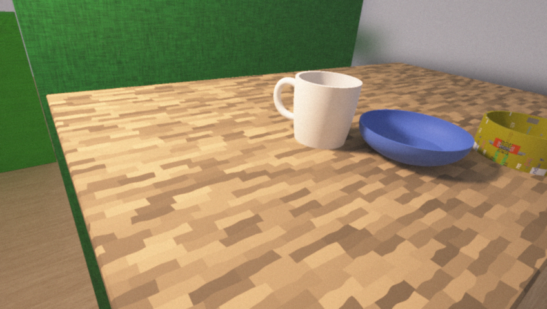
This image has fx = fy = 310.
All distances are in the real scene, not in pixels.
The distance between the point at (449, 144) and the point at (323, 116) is 172 millimeters.
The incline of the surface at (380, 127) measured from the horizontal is 42 deg.
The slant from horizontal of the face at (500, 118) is 90 deg.
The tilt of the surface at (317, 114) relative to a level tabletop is 86 deg.
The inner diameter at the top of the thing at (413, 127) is 126 millimeters.
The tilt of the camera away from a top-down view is 63 deg.
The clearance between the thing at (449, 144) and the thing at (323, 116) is 8 millimeters.
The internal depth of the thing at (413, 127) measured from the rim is 28 millimeters.
